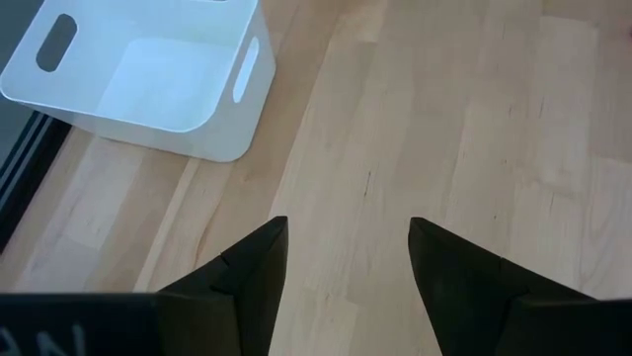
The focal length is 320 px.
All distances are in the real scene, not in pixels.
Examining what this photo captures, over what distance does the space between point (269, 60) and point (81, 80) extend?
0.189 meters

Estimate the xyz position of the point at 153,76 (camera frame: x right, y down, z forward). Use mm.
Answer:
(-176, -111, 337)

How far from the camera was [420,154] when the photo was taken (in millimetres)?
274

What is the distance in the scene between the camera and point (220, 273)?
68 mm

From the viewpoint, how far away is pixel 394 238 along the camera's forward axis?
10.07 inches

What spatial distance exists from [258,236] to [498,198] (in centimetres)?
23.0

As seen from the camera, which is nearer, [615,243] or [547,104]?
[615,243]

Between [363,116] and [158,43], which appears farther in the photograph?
[158,43]

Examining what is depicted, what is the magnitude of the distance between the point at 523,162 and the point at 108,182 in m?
0.377

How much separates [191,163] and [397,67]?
0.216 metres

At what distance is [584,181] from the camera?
24.9cm

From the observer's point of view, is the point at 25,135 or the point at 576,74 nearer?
the point at 576,74

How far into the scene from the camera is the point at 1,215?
0.977 feet

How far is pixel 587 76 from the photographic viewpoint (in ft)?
0.902

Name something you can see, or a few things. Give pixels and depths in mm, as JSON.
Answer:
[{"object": "wooden table", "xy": [445, 129], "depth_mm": 278}]

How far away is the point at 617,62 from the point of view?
0.902ft

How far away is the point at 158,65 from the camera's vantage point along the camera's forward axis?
34.1 cm

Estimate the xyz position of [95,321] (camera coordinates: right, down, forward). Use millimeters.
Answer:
(-25, 16, 36)
